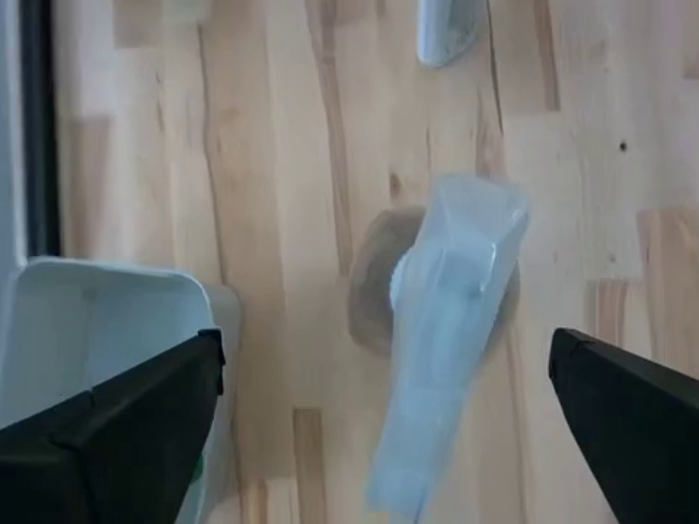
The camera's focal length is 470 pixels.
[INFO] the white plastic tub at pixel (98, 315) camera depth (centimetres): 38
[INFO] lateral correction for the white bottle at pixel (450, 31): right
[INFO] the white bottle at pixel (450, 31) distance along gripper axis (centimetres): 26
